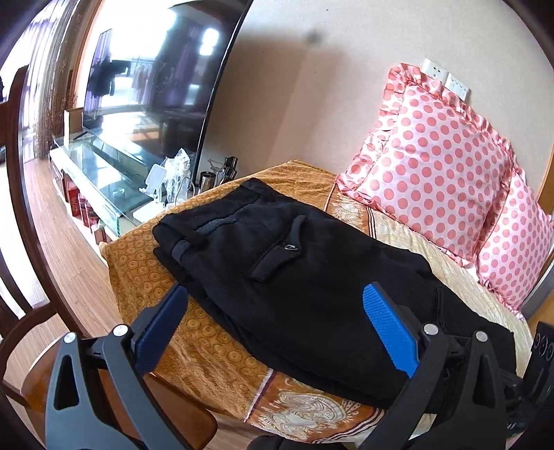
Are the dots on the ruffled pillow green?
No, they're pink.
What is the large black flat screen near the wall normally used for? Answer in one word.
Watching
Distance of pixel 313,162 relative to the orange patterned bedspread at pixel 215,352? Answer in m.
About 0.643 m
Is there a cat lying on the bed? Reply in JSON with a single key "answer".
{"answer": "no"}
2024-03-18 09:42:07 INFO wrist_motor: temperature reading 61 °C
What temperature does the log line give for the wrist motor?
61 °C
